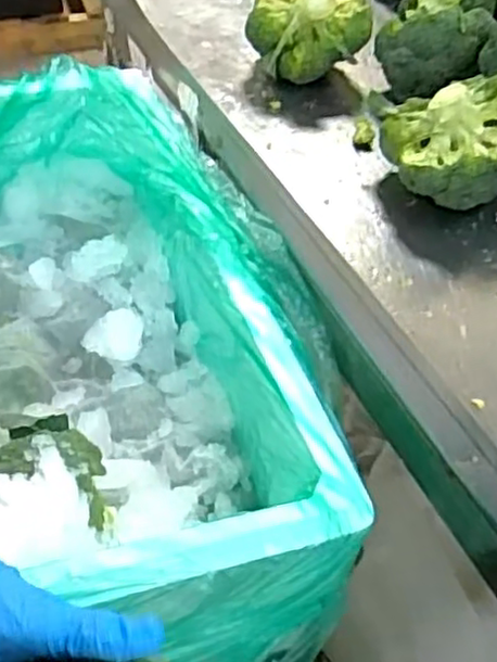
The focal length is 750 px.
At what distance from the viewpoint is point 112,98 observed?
731 mm

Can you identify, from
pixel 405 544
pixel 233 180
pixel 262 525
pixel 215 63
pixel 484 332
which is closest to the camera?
pixel 262 525

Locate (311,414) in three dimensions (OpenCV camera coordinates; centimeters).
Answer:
(4.4, 5.8, 52.5)

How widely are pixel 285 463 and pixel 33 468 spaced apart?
18.4 centimetres

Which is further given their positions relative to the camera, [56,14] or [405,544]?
[56,14]

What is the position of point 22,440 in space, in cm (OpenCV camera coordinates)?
(-16.8, 8.1, 54.2)

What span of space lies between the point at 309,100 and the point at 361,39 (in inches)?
2.81

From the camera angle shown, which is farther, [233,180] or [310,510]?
[233,180]

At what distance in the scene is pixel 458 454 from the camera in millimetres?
500

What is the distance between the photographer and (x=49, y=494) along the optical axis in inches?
19.44

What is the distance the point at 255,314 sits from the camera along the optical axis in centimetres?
57.6

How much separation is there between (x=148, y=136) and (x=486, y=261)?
1.045 ft

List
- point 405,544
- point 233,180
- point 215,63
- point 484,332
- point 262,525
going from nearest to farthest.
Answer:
point 262,525, point 484,332, point 233,180, point 215,63, point 405,544

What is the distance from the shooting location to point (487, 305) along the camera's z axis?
60.4 centimetres

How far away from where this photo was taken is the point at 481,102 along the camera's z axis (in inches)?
24.27

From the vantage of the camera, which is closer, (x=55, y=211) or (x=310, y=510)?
(x=310, y=510)

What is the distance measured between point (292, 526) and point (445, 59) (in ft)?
1.438

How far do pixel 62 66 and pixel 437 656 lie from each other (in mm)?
759

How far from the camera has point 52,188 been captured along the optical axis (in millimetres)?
786

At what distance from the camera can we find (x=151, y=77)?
766mm

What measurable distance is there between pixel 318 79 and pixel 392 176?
0.463 feet

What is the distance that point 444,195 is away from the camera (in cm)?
63.0

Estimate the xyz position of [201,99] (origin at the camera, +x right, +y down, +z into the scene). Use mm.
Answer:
(-45, -217, 704)
